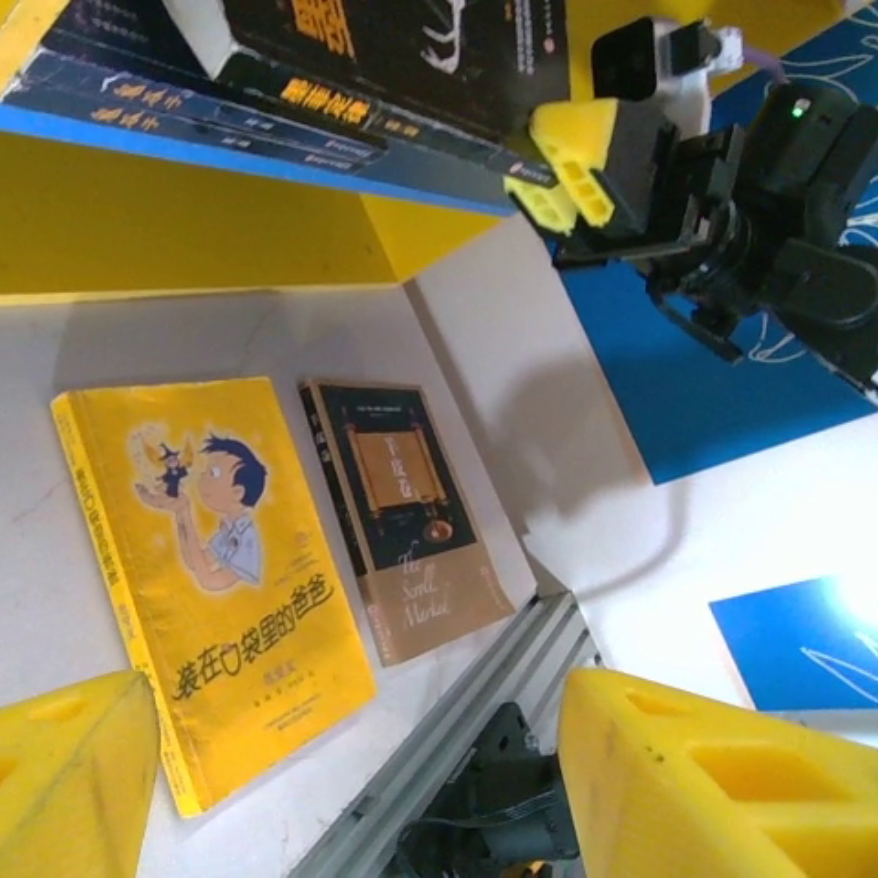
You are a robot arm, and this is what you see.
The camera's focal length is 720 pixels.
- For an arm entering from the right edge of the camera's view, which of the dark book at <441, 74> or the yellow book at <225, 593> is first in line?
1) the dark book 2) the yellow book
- 1
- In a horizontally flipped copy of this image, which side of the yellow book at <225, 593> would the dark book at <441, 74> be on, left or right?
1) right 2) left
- 2
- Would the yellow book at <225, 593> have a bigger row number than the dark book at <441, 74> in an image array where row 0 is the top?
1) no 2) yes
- 2
